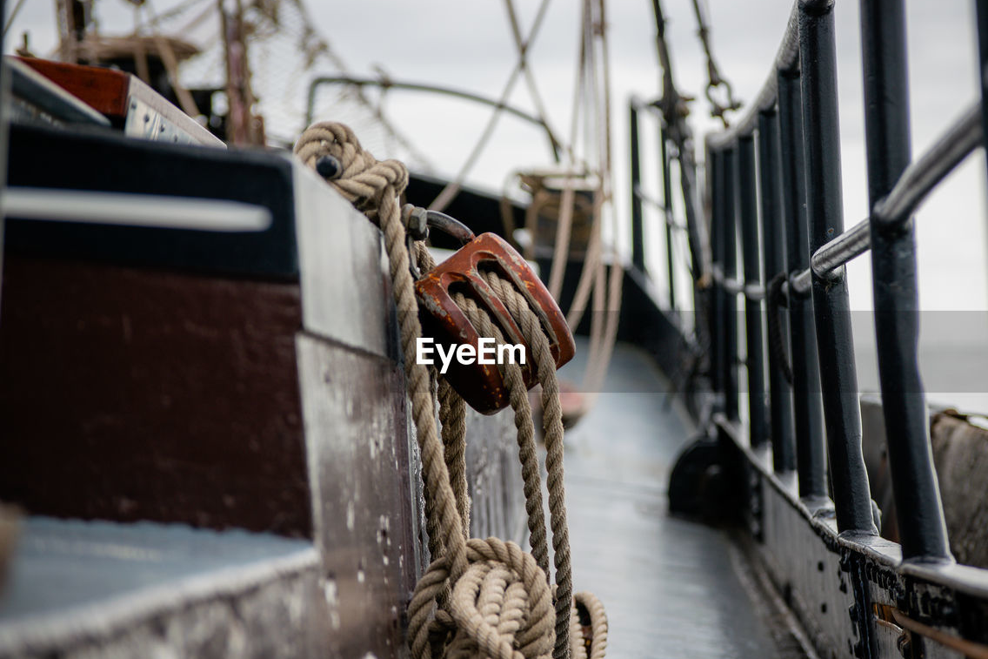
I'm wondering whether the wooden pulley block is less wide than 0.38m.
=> Yes
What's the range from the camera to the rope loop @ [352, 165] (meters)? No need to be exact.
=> About 1.3m
